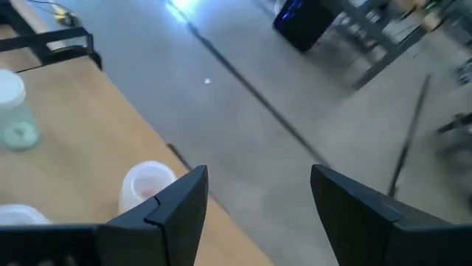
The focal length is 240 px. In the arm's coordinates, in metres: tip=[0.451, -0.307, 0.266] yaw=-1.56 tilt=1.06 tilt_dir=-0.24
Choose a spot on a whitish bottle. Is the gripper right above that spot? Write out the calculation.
Whitish bottle: pixel (147, 184)
Where the gripper would land: (196, 235)
Error right in the picture ≈ -0.047 m
Error up in the picture ≈ 0.011 m
Picture right, in the arm's axes = (cos(yaw), sin(yaw)) = (cos(-1.56), sin(-1.56)) = (0.011, -1.000)
Picture up, in the arm's axes = (-sin(yaw), cos(yaw)) = (1.000, 0.011)
Move = error right × picture right + error up × picture up = -0.047 × (0.011, -1.000) + 0.011 × (1.000, 0.011) = (0.010, 0.047) m
Target = tip + move = (0.451, -0.307) + (0.010, 0.047) = (0.461, -0.260) m
Distance to move = √(0.010² + 0.047²) = 0.048 m
Lined up (within 0.02 m)? 0.048 ≥ 0.02, so no
